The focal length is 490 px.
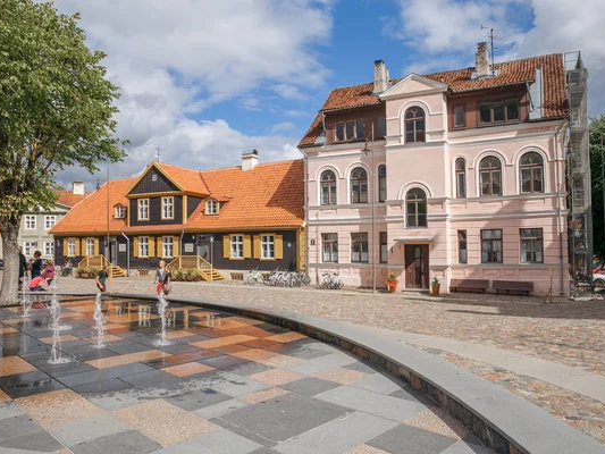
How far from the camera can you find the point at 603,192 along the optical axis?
2629cm

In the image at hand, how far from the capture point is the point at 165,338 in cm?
1023

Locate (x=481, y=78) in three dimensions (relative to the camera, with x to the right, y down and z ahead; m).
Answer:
(9.17, -7.57, 24.76)

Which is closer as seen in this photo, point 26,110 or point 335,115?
point 26,110

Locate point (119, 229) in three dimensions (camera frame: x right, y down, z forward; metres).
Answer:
(-13.62, 0.21, 36.27)

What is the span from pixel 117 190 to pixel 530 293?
32.9 m

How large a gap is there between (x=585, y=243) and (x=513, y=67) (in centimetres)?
963

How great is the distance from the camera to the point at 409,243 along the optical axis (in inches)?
962

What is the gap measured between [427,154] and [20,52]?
57.5 feet

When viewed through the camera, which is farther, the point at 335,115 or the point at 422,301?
the point at 335,115

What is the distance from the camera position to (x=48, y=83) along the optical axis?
14.2 m

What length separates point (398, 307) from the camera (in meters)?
17.9

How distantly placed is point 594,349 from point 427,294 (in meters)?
14.2

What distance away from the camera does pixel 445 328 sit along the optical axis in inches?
486

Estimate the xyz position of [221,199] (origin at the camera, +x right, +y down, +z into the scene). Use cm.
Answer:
(-560, -194, 3381)

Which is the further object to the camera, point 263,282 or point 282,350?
point 263,282

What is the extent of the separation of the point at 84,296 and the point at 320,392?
592 inches

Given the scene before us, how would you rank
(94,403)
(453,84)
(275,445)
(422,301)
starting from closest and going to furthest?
(275,445) < (94,403) < (422,301) < (453,84)

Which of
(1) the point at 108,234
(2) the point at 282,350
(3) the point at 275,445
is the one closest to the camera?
(3) the point at 275,445

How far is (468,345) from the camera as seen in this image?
954 centimetres

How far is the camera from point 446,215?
2362cm

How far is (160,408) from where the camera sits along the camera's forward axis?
19.7 feet

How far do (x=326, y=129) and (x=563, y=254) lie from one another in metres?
13.7
